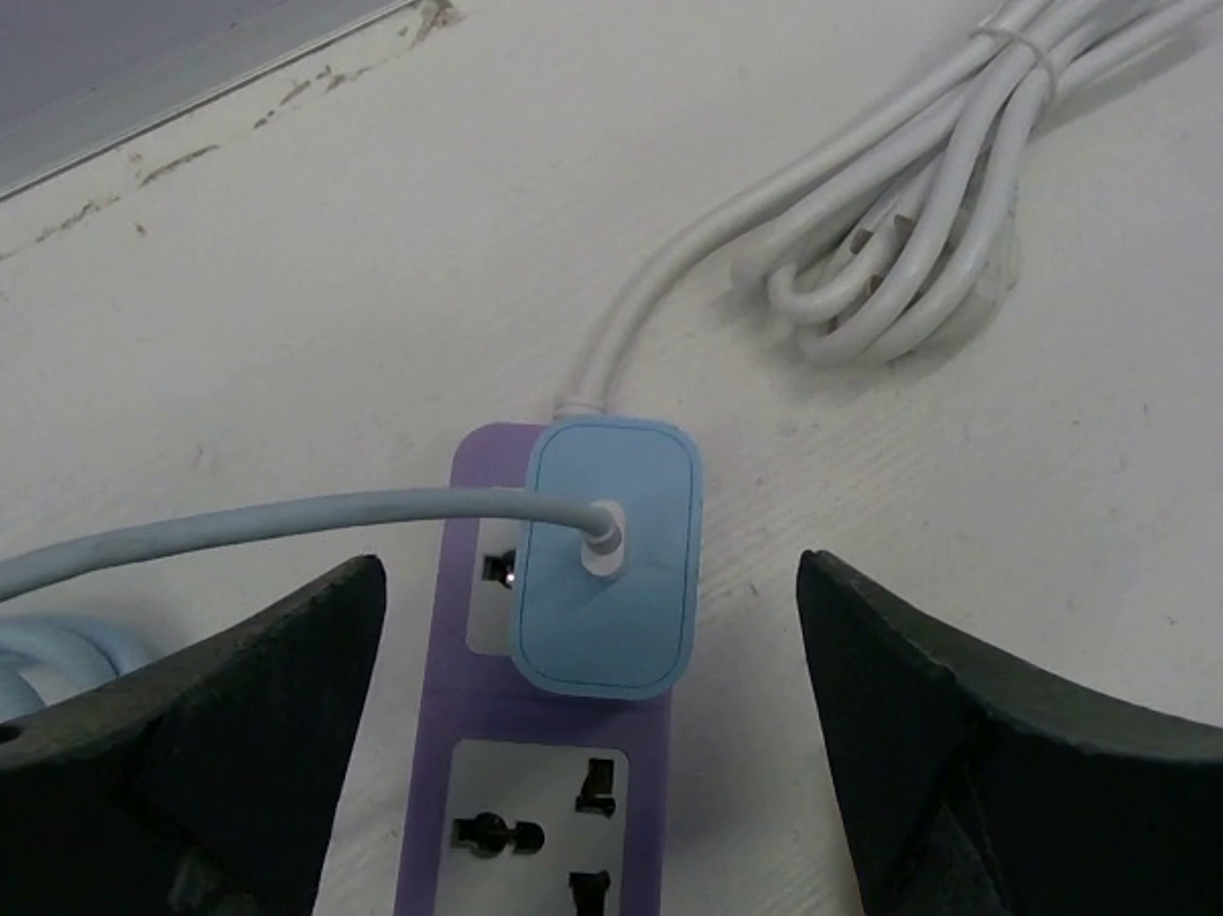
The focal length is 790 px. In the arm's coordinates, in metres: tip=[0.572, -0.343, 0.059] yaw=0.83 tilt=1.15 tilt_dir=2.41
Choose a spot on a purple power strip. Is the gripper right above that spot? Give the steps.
Purple power strip: at (476, 697)
Where the gripper would land: (593, 565)
Error right in the picture ≈ -0.022 m
Error up in the picture ≈ -0.023 m
Picture right, in the arm's axes = (cos(yaw), sin(yaw)) = (cos(0.83), sin(0.83)) = (0.675, 0.738)
Picture up, in the arm's axes = (-sin(yaw), cos(yaw)) = (-0.738, 0.675)
Move = error right × picture right + error up × picture up = -0.022 × (0.675, 0.738) + (-0.023) × (-0.738, 0.675) = (0.002, -0.032) m
Goal = tip + move = (0.572, -0.343) + (0.002, -0.032) = (0.574, -0.375) m
Distance to move = √(0.002² + (-0.032)²) = 0.032 m
Lined up (within 0.02 m)? 0.032 ≥ 0.02, so no
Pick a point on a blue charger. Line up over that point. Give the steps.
Blue charger: at (594, 636)
Where the gripper would land: (593, 565)
Error right in the picture ≈ 0.002 m
Error up in the picture ≈ -0.014 m
Picture right, in the arm's axes = (cos(yaw), sin(yaw)) = (cos(0.83), sin(0.83)) = (0.675, 0.738)
Picture up, in the arm's axes = (-sin(yaw), cos(yaw)) = (-0.738, 0.675)
Move = error right × picture right + error up × picture up = 0.002 × (0.675, 0.738) + (-0.014) × (-0.738, 0.675) = (0.012, -0.008) m
Goal = tip + move = (0.572, -0.343) + (0.012, -0.008) = (0.584, -0.351) m
Distance to move = √(0.012² + (-0.008)²) = 0.014 m
Lined up before the move (within 0.02 m)? 0.014 < 0.02, so yes
